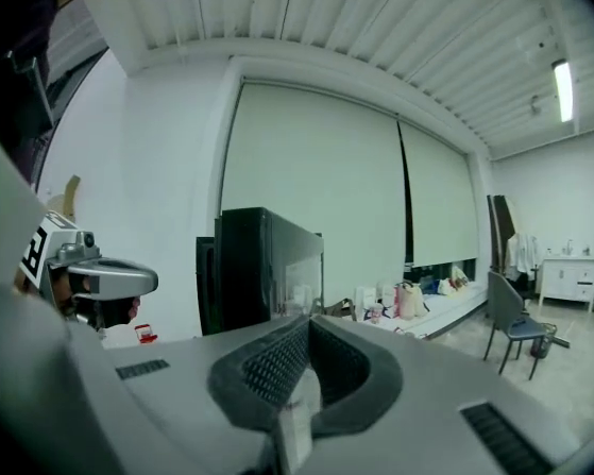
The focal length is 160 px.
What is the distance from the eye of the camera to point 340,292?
131.1 cm

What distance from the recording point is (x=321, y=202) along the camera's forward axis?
128.0 cm

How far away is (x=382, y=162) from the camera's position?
1422 mm

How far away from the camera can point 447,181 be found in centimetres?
162.1

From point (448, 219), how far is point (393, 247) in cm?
107.3

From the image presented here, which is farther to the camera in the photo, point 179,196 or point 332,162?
point 332,162

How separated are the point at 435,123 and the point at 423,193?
3.722ft

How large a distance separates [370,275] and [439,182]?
1606 mm

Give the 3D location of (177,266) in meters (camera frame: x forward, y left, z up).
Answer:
(0.897, 0.753, -0.182)

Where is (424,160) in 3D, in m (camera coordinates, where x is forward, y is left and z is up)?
(1.542, -1.581, 0.962)

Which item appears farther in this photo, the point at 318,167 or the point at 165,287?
the point at 318,167

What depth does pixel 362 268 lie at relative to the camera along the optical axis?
136.4 centimetres

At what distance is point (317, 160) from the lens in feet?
4.21

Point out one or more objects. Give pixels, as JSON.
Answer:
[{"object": "fridge", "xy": [259, 269]}]

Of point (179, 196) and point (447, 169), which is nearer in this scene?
point (179, 196)

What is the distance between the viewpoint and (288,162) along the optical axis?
1.23 m

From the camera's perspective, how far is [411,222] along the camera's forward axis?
145.6 centimetres

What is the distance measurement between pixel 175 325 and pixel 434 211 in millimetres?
2645
